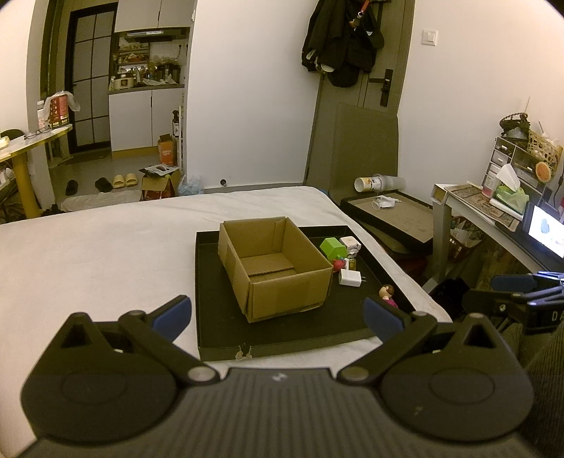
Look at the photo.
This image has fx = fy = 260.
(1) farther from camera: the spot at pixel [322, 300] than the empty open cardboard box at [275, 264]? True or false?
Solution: False
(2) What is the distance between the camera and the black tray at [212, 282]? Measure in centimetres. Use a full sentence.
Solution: The black tray at [212, 282] lies at roughly 49.8 centimetres from the camera.
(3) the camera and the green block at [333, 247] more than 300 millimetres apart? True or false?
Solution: True
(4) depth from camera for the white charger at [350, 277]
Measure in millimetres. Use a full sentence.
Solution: The estimated depth of the white charger at [350, 277] from the camera is 525 millimetres.
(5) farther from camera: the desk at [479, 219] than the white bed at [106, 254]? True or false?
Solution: False
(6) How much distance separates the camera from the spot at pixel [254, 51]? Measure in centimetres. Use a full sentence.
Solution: The spot at pixel [254, 51] lies at roughly 129.1 centimetres from the camera.
